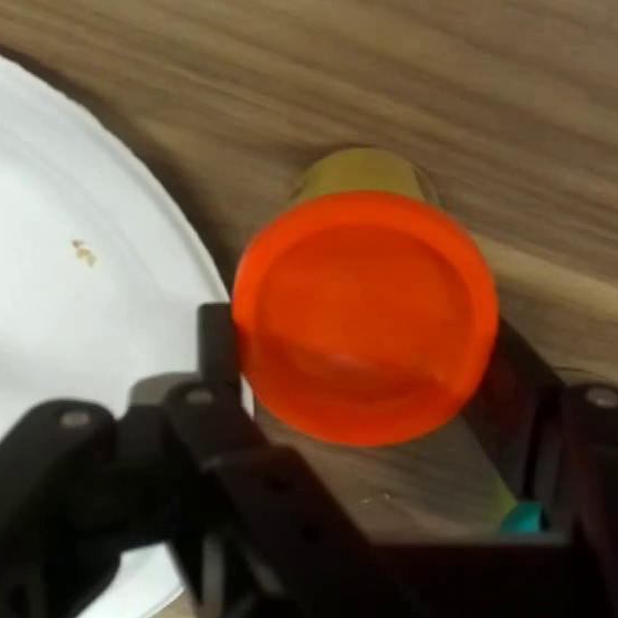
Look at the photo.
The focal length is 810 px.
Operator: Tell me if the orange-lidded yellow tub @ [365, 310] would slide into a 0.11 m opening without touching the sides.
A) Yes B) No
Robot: A
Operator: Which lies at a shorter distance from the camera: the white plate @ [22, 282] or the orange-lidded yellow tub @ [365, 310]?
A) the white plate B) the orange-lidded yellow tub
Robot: B
